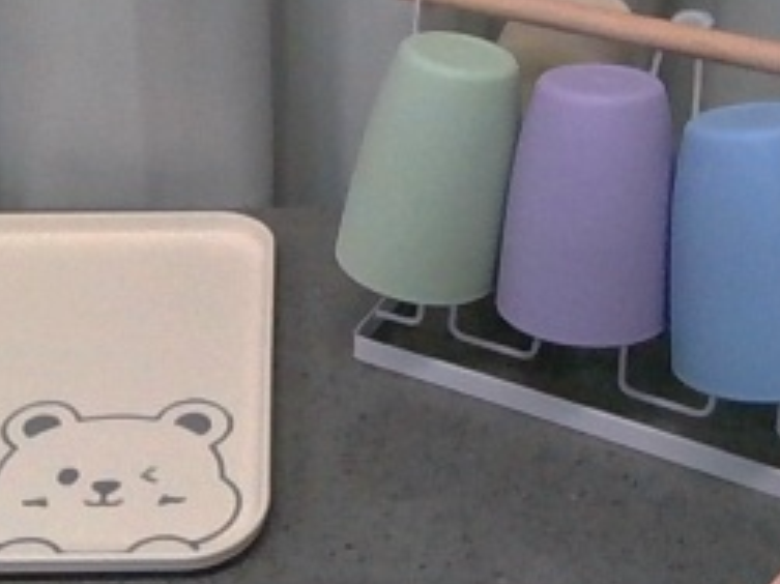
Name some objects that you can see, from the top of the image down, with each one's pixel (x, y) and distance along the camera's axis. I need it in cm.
- green cup: [427, 191], 54.3 cm
- purple cup: [585, 219], 51.2 cm

